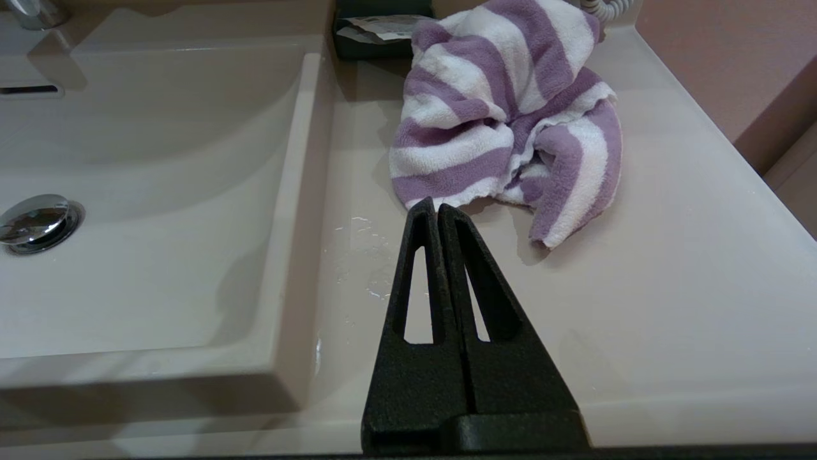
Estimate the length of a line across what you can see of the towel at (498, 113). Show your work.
Real size ~ 16.6 cm
Edges: (403, 95), (621, 136)
Size in pixels = sqrt((621 - 403)**2 + (136 - 95)**2) = 222 px
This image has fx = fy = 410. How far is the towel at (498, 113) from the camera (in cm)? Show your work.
Depth = focal length * real size / size in pixels = 410 * 16.6 / 222 = 30.7 cm
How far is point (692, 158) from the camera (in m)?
0.339
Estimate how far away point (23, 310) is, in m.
0.344
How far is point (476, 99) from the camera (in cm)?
29.8
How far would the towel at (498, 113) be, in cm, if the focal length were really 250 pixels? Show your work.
Depth = focal length * real size / size in pixels = 250 * 16.6 / 222 = 18.7 cm
